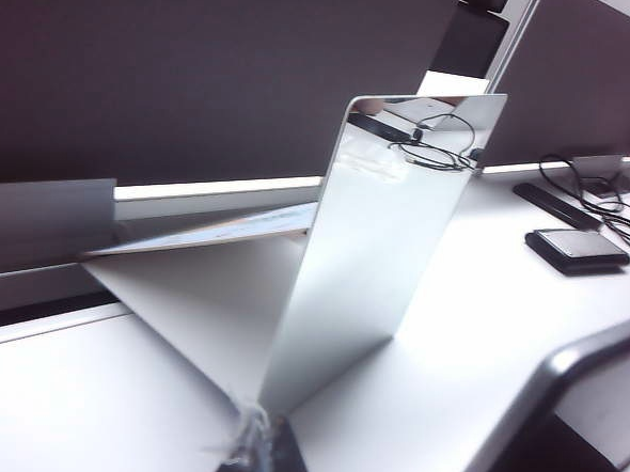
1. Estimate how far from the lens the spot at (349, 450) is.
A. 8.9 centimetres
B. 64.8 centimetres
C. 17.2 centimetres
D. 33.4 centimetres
D.
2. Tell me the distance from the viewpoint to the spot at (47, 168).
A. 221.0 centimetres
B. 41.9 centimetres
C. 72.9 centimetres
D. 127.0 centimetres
B.
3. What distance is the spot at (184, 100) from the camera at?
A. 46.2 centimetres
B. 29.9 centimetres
A.
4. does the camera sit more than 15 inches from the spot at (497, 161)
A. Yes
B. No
A.
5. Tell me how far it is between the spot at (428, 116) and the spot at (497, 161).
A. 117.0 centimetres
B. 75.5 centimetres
B.
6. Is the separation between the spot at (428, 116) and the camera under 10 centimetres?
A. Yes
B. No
B.
